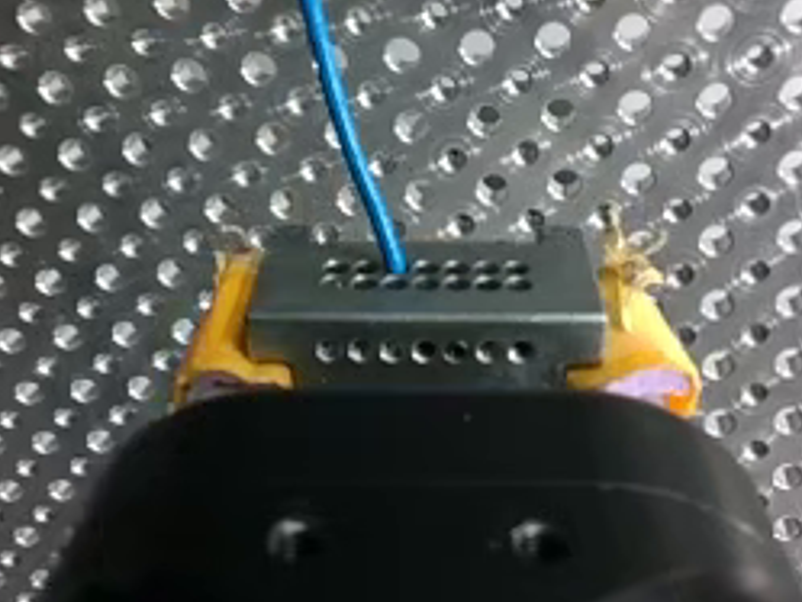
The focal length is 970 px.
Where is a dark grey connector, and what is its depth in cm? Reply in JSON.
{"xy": [420, 304], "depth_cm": 12.4}
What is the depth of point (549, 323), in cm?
12.1
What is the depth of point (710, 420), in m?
0.31
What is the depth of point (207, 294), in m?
0.32
